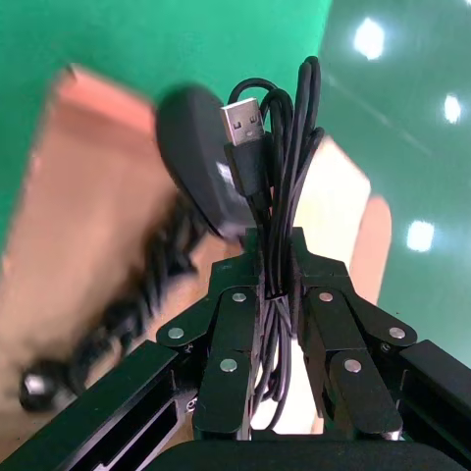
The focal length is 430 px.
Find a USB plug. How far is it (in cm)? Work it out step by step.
Position in the image: (249, 136)
Edges: (226, 126), (260, 117)
Apparent size = √((260 - 226)² + (126 - 117)²) = 35 px
Real size ≈ 1.1 cm
Depth = focal length × real size / apparent size = 430 × 1.1 / 35 = 13.5 cm
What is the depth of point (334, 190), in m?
0.430
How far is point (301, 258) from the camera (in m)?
0.131
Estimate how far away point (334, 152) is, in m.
0.407
